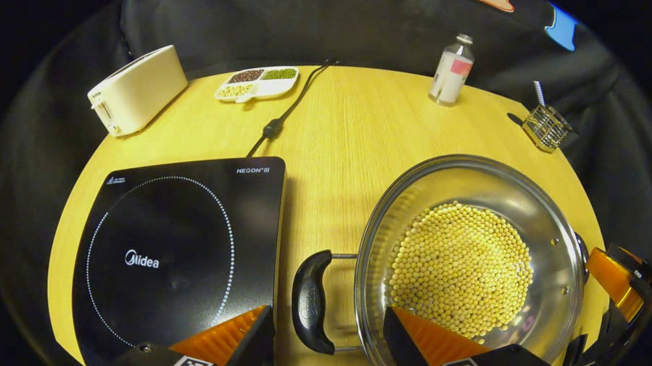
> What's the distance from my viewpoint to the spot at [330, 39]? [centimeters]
45.5 centimeters.
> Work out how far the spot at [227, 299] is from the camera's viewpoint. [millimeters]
143 millimeters.
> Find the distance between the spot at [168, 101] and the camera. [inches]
16.3 inches.
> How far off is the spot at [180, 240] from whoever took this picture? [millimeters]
171 millimeters.
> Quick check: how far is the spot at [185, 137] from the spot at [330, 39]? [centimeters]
40.2 centimeters.
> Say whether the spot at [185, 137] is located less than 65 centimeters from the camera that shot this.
Yes.
